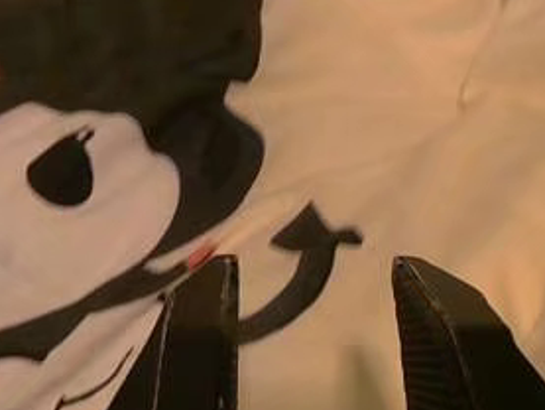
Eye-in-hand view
1. The spot at 355,341 is how far from the camera? Round it.
0.20 m
2. Distance of the spot at 10,184 from the lens? Round it.
0.22 m
3. How far from the camera would you say the spot at 136,198 is? Round it.
0.22 m
4. distance from camera to the spot at 8,316? Round it.
0.21 m
5. Distance from the spot at 136,198 to the spot at 8,316? Round it.
0.05 m
6. How far is the spot at 10,184 from the spot at 260,345? Round it.
0.09 m
7. Depth of the spot at 298,284 from the viewer? Round it.
0.21 m
